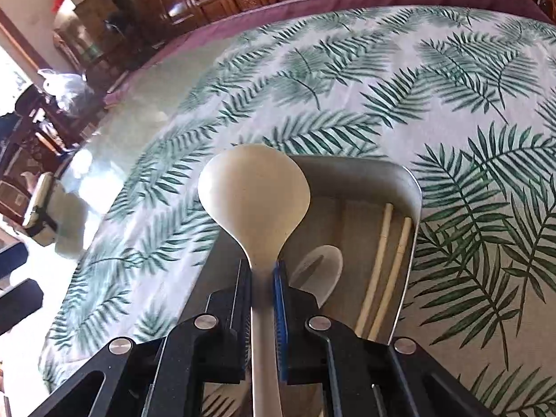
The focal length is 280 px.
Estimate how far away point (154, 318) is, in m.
0.23
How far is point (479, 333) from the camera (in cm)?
11.7
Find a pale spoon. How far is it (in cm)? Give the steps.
Pixel: (319, 271)
Opposite edges: (302, 258), (337, 284)
Apparent size = sqrt((337 - 302)^2 + (284 - 258)^2) = 44 px
True size: about 2.9 cm
Distance from the camera = focal length * true size / apparent size = 280 * 2.9 / 44 = 18.5 cm
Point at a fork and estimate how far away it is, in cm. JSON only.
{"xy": [219, 403], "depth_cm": 15.2}
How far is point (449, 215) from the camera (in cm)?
16.9
